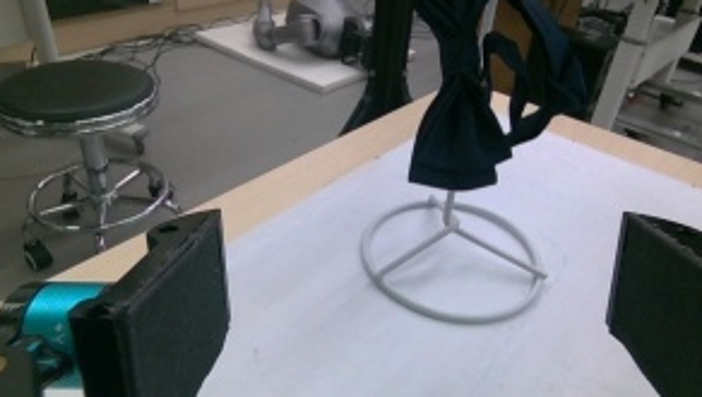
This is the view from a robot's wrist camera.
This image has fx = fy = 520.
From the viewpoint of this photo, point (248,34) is 2.66 meters away.
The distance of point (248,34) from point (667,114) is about 2.02 meters.
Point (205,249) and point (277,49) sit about 2.54 meters from each other.
